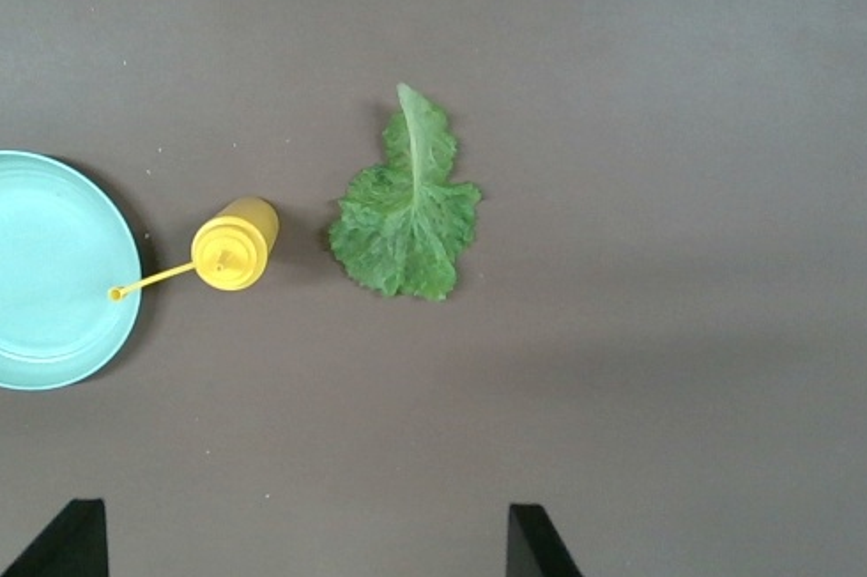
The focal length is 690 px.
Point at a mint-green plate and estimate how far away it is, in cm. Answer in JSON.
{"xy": [13, 245], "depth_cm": 56.6}
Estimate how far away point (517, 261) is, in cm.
57.4
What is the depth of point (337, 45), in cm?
53.8
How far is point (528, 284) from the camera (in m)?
0.578
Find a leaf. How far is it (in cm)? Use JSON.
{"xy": [402, 227], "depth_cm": 54.9}
